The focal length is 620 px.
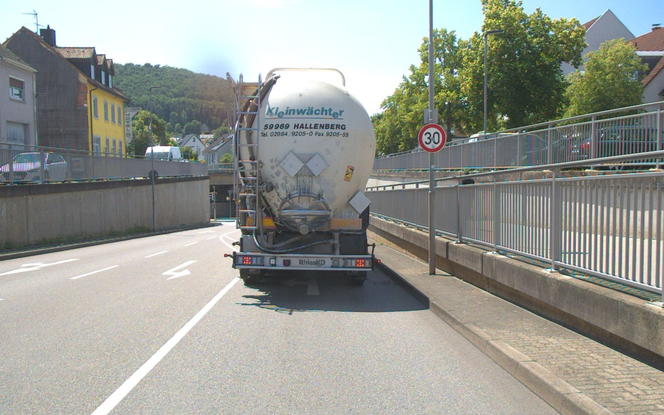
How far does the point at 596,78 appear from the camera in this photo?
152 ft

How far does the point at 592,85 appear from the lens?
45.9 meters

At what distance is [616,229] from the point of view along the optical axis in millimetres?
6405

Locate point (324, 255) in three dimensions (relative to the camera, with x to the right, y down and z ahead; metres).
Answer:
(-0.12, 0.74, 10.06)

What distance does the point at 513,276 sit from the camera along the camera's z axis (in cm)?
904

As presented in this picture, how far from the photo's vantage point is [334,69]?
1089cm

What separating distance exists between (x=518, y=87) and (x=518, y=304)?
63.5ft

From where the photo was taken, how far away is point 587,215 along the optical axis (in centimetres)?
703

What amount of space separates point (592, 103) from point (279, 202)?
4139cm

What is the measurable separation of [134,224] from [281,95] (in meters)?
26.3

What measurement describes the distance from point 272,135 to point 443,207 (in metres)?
5.47

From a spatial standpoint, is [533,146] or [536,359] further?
[533,146]

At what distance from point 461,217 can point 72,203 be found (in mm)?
18406

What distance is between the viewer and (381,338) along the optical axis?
7461 mm

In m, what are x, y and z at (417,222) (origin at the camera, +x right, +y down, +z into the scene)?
(2.42, 0.40, 17.51)

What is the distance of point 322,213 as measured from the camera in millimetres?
9791

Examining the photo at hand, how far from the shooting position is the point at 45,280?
1304 centimetres

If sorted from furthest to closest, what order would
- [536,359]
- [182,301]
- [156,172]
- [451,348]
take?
[156,172]
[182,301]
[451,348]
[536,359]

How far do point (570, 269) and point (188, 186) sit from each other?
4532 centimetres

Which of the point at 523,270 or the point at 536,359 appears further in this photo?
the point at 523,270

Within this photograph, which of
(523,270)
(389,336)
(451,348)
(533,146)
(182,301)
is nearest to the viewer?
(451,348)

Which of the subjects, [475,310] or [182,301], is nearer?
[475,310]

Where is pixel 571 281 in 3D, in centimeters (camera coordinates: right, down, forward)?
(270, 80, 701)
